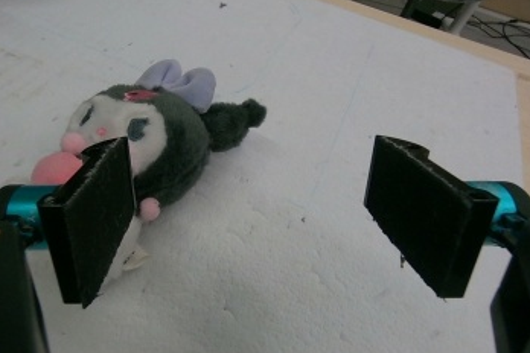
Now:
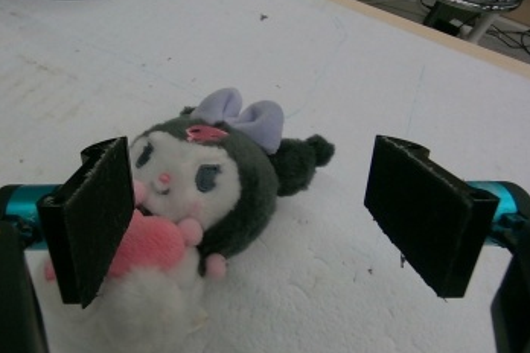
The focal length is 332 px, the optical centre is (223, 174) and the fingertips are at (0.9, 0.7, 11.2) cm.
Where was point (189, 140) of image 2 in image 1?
[125, 100]
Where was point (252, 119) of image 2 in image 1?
[185, 83]
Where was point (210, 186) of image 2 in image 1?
[140, 136]
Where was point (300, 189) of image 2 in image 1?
[233, 145]
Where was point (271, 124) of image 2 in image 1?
[201, 86]
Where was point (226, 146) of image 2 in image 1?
[155, 103]
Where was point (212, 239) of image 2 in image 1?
[143, 182]
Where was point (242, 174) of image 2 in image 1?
[169, 125]
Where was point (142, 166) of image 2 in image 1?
[83, 124]
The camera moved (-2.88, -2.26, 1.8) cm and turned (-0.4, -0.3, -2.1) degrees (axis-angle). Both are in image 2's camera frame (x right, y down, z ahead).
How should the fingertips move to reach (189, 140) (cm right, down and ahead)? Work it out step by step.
Match in image 1: (125, 100)
Lens distortion: small
Corrected for the turn = (125, 100) rotated by (0.4, 0.3, 2.1) degrees = (130, 94)
Parallax in x = 130 - 189 = -59 px
Pixels from centre = 130 - 223 = -93 px
Depth = (focal length · move right - pixels from centre · move ahead) / parallax = (332 · (-2.88) - (-93) · 1.8) / (-59) = (-956.16 - (-167.4)) / (-59) = -788.76 / (-59) = 13.4 cm
Right of the camera = (x - centre x) · depth / focal length = (189 - 223) · 13.4 / 332 = -1.4 cm
Down from the camera = (y - centre y) · depth / focal length = (140 - 174) · 13.4 / 332 = -1.4 cm
From the fingertips = (right, down, depth) - fingertips = (-1.4, -1.4, 13.4) - (0.9, 0.7, 11.2) = (-2.3, -2.1, 2.2) cm
Between the fingers? no
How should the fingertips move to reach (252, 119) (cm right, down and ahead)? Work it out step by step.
Match in image 1: (185, 83)
Lens distortion: small
Corrected for the turn = (185, 83) rotated by (0.4, 0.3, 2.1) degrees = (190, 79)
Parallax in x = 190 - 252 = -62 px
Pixels from centre = 190 - 223 = -33 px
Depth = (focal length · move right - pixels from centre · move ahead) / parallax = (332 · (-2.88) - (-33) · 1.8) / (-62) = (-956.16 - (-59.4)) / (-62) = -896.76 / (-62) = 14.5 cm
Right of the camera = (x - centre x) · depth / focal length = (252 - 223) · 14.5 / 332 = 1.3 cm
Down from the camera = (y - centre y) · depth / focal length = (119 - 174) · 14.5 / 332 = -2.4 cm
From the fingertips = (right, down, depth) - fingertips = (1.3, -2.4, 14.5) - (0.9, 0.7, 11.2) = (0.4, -3.1, 3.3) cm
Between the fingers? no
